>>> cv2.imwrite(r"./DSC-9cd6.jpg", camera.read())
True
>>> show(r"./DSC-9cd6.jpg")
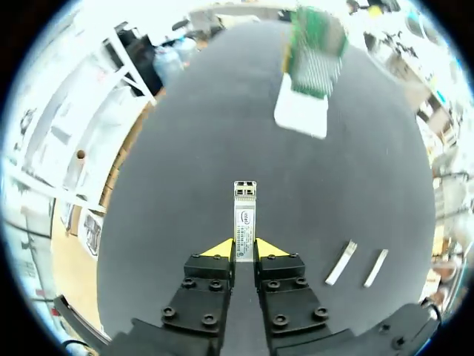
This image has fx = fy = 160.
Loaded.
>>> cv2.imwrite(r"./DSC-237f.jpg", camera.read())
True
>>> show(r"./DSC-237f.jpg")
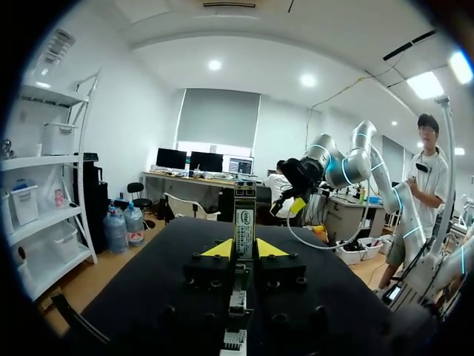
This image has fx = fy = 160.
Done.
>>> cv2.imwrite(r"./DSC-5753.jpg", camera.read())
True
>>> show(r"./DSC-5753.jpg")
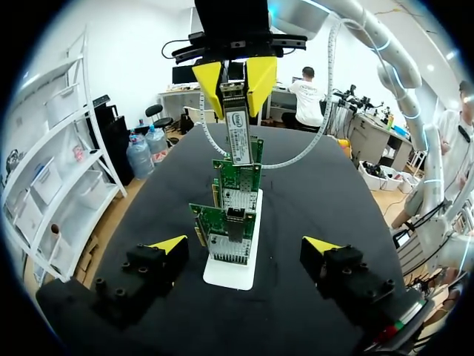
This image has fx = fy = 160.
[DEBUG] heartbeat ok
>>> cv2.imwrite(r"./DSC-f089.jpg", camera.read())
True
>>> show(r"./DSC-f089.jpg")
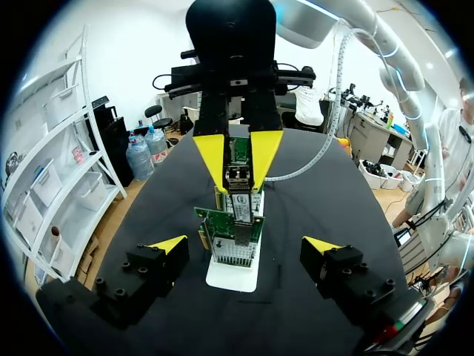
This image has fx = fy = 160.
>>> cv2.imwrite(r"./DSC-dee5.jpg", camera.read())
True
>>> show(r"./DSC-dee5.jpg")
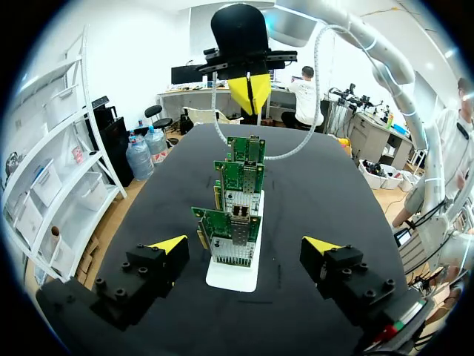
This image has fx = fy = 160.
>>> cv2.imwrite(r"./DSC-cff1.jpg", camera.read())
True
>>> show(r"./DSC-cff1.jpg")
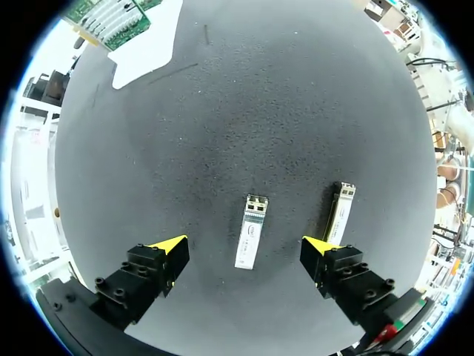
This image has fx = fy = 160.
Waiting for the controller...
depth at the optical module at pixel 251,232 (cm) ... 10
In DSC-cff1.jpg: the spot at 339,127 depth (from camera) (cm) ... 11
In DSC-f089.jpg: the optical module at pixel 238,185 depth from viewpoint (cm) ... 11
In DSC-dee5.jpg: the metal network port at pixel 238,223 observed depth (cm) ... 13
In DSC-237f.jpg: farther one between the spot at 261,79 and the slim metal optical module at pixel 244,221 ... spot at 261,79
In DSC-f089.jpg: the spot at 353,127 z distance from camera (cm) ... 164
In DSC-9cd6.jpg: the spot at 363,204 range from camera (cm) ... 17
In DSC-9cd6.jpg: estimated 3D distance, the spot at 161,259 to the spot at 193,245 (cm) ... 5
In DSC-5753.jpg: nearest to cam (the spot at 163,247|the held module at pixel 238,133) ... spot at 163,247
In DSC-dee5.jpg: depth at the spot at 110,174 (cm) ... 105
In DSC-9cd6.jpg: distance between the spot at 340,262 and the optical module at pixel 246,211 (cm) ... 14
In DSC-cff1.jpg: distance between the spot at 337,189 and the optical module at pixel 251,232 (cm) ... 8
